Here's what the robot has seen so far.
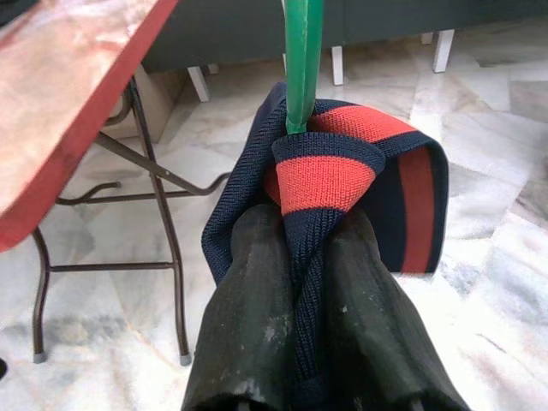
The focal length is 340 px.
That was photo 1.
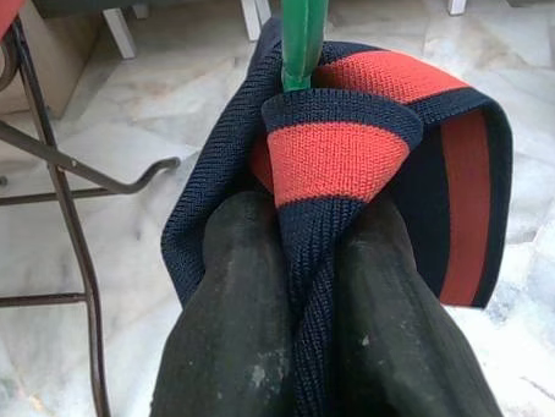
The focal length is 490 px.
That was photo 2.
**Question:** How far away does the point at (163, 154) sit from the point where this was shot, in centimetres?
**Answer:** 116.7 centimetres

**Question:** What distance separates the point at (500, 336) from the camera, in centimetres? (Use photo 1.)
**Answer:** 71.7 centimetres

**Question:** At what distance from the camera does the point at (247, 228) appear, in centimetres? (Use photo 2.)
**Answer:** 7.3 centimetres

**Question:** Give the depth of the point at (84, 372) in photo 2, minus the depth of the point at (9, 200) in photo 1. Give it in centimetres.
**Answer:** 63.3 centimetres

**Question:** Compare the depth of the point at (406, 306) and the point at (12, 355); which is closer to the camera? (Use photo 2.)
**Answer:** The point at (406, 306)

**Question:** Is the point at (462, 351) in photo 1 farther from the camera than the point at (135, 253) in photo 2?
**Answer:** No

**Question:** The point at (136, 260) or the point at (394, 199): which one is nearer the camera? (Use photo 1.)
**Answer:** The point at (394, 199)

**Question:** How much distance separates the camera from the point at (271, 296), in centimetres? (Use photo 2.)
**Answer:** 6.2 centimetres

